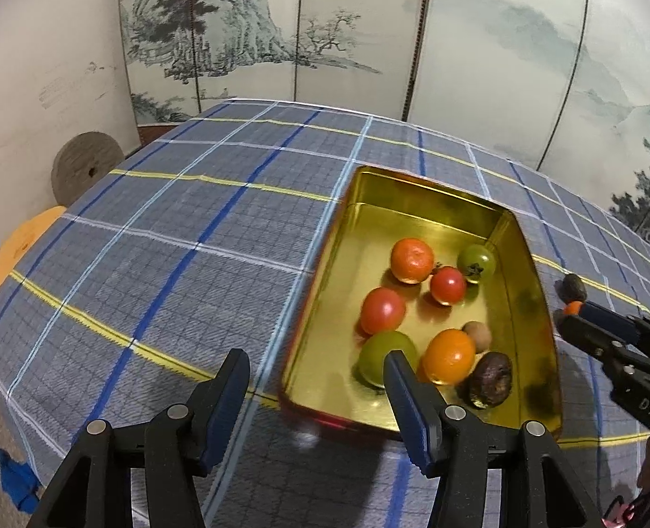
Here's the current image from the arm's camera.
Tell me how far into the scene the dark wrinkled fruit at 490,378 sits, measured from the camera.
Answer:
15.5 centimeters
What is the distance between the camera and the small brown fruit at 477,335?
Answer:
18.6 centimeters
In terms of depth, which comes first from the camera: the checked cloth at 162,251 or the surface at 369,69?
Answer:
the checked cloth at 162,251
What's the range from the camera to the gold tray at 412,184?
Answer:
27.6 centimeters
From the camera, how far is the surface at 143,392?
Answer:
15.4 centimeters
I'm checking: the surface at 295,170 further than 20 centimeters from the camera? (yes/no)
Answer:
yes
